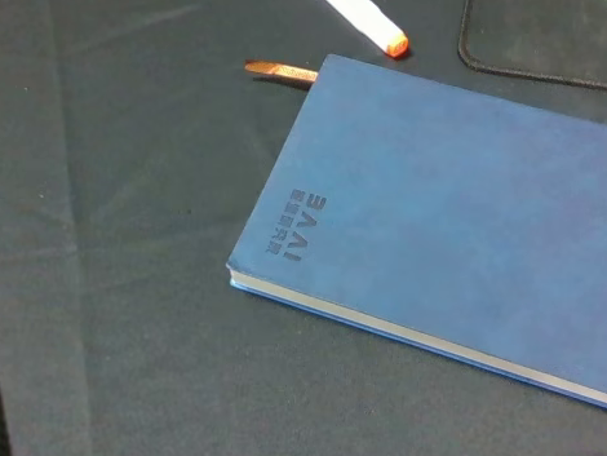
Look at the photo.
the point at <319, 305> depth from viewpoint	36.9 cm
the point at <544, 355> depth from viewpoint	35.3 cm
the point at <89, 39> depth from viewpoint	47.6 cm
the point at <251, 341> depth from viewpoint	37.3 cm
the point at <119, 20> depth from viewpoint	48.4 cm
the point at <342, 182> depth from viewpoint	39.7 cm
